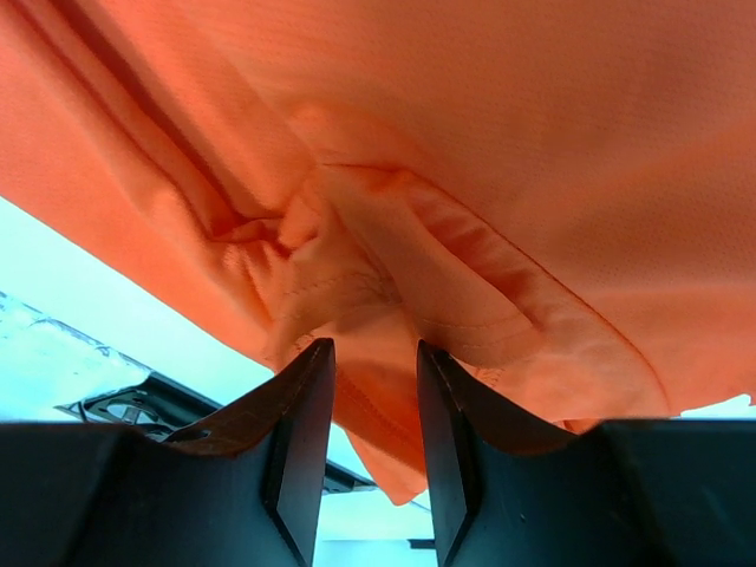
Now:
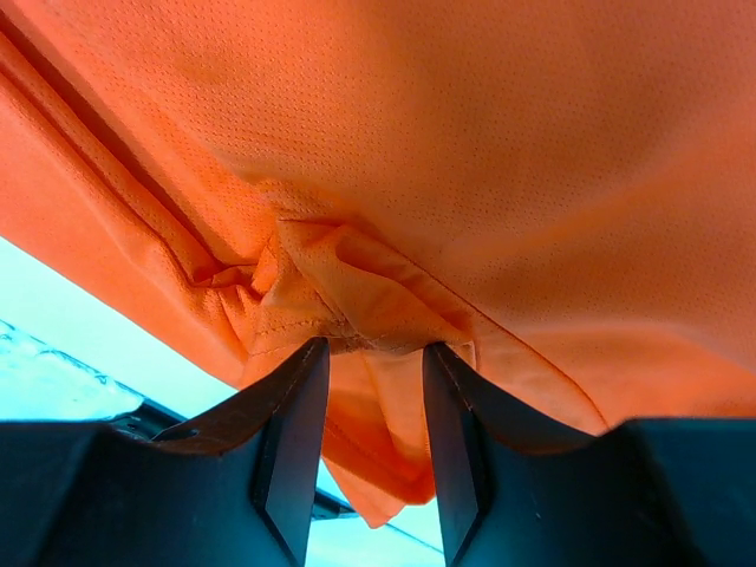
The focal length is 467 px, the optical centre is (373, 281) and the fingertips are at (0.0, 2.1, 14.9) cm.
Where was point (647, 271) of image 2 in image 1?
out of view
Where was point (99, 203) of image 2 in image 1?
[101, 139]
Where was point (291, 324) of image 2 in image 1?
[325, 281]
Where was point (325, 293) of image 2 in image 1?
[368, 247]
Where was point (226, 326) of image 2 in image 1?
[248, 287]
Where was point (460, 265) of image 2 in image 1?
[533, 214]
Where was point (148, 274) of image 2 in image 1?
[157, 226]
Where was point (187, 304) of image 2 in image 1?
[203, 261]
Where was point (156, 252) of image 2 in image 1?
[168, 198]
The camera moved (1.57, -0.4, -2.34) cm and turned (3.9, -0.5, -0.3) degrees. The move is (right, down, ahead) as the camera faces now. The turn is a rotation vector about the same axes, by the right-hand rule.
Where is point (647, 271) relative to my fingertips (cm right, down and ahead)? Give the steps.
Match in image 1: out of view, so can't triangulate
Depth ≈ 13.5 cm
Right of the camera = (x - centre x) × depth / focal length = (647 - 373) × 13.5 / 467 = 7.9 cm
Down from the camera = (y - centre y) × depth / focal length = (271 - 281) × 13.5 / 467 = -0.3 cm
Offset = (right, down, depth) - fingertips = (7.9, -0.3, 13.5) - (0.0, 2.1, 14.9) = (7.9, -2.4, -1.4) cm
If I closed now, would that point be between the fingertips? no
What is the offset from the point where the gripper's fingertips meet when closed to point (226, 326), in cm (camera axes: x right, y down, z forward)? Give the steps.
Match in image 1: (248, 287)
Lens distortion: small
Corrected for the turn = (248, 287) rotated by (-3.9, 0.5, 0.3) degrees = (252, 318)
Disparity in x = 252 - 226 = 26 px
Pixels from centre = 252 - 373 = -121 px
Depth = (focal length × move right - pixels from centre × move ahead) / disparity = (467 × 1.57 - (-121) × (-2.34)) / 26 = (733.19 - 283.14) / 26 = 450.05 / 26 = 17.3 cm
Right of the camera = (x - centre x) × depth / focal length = (226 - 373) × 17.3 / 467 = -5.4 cm
Down from the camera = (y - centre y) × depth / focal length = (326 - 281) × 17.3 / 467 = 1.7 cm
Offset = (right, down, depth) - fingertips = (-5.4, 1.7, 17.3) - (0.0, 2.1, 14.9) = (-5.4, -0.4, 2.4) cm
If I closed now, would that point be between the fingertips? no
